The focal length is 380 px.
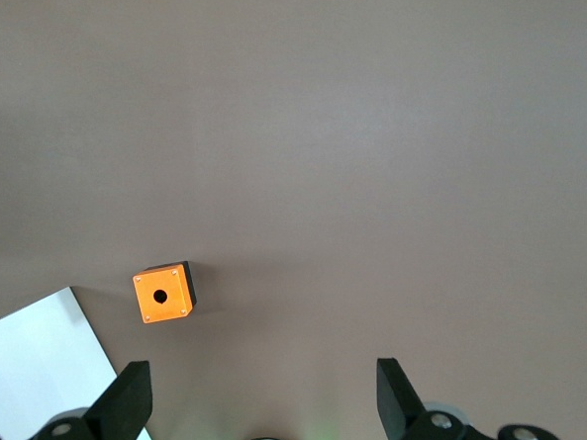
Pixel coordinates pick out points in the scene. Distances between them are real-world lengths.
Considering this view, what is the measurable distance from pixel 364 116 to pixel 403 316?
34.5cm

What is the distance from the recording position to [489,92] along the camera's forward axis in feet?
2.025

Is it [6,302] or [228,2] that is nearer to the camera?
[228,2]

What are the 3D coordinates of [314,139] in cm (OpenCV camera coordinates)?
(3.4, -13.0, 62.6)

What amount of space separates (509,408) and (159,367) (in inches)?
24.71

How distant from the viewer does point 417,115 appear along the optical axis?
0.621 meters

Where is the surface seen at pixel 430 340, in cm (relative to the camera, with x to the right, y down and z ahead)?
(23.8, 21.0, 66.4)

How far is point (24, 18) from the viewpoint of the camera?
60.5 centimetres

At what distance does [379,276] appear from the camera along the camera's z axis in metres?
0.651

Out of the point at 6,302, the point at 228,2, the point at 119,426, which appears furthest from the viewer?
the point at 6,302

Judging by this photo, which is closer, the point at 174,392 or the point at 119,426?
the point at 119,426

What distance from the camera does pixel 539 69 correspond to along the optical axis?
613 mm

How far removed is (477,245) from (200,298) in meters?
0.479

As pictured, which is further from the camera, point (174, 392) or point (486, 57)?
point (174, 392)

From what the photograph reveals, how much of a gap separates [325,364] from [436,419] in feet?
1.967

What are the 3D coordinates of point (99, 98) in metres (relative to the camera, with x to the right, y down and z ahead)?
(-0.316, -0.198, 0.619)

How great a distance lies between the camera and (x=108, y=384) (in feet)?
2.072

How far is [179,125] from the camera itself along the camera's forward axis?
624 millimetres

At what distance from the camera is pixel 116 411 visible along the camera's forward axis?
0.117 m

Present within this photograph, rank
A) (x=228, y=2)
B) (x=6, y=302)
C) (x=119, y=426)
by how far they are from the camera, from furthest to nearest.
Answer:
(x=6, y=302) > (x=228, y=2) > (x=119, y=426)

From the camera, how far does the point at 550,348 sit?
0.665 metres

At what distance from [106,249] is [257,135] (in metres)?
0.322

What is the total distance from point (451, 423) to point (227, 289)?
1.894ft
